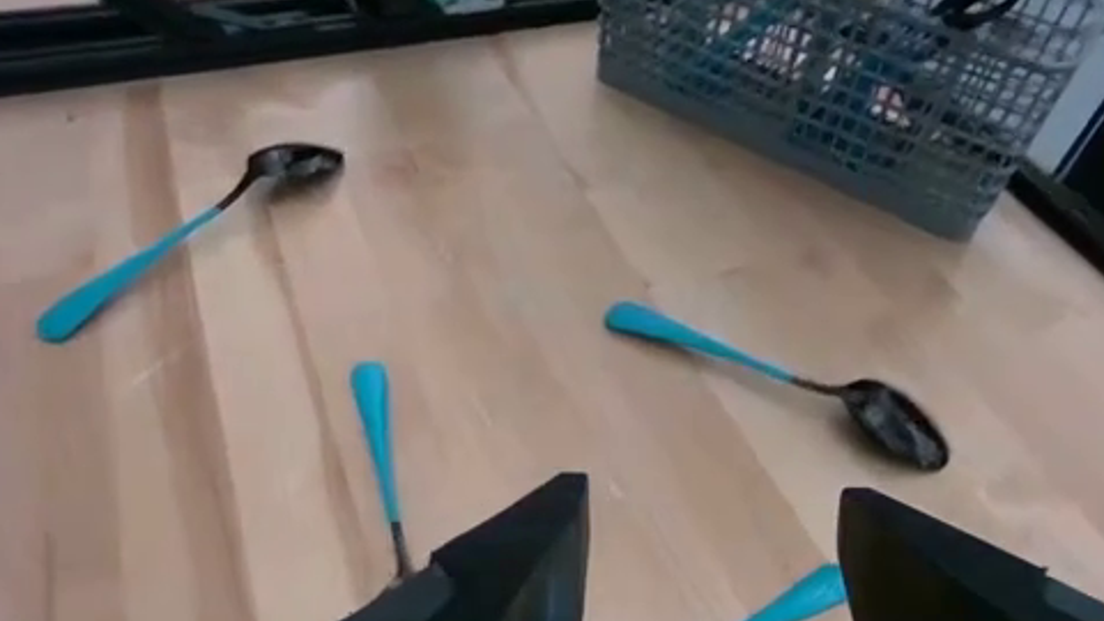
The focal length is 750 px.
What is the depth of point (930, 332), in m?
0.448
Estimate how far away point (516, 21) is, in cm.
60.8
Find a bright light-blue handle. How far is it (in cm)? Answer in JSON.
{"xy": [72, 311], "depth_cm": 37.9}
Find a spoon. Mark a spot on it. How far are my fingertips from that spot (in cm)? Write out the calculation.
Where the fingertips would meet: pixel (724, 497), depth ≈ 10.9 cm
Spoon: pixel (295, 166), depth ≈ 46.0 cm
Ahead = object depth − fingertip depth = 46.0 − 10.9 = 35.1 cm
Right of the fingertips ≈ -23.1 cm
Down from the fingertips ≈ -14.4 cm
Total distance = √(ahead² + right² + down²) = √(35.1² + (-23.1)² + (-14.4)²) = 44.4 cm
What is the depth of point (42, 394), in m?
0.352
